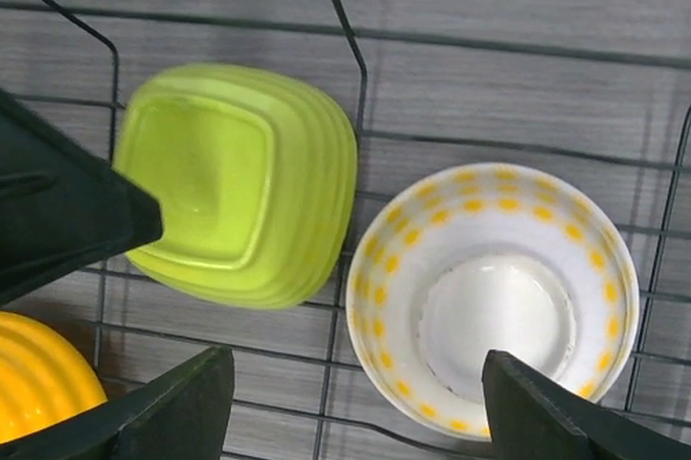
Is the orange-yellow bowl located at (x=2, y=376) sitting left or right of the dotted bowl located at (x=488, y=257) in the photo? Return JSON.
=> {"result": "left"}
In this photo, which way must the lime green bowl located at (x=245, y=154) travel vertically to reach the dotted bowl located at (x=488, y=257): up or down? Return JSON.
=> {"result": "down"}
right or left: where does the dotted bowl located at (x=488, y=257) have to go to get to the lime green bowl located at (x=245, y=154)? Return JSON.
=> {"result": "left"}
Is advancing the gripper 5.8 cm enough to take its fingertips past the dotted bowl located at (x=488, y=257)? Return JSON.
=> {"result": true}
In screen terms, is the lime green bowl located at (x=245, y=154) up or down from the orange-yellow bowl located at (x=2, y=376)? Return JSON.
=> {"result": "up"}
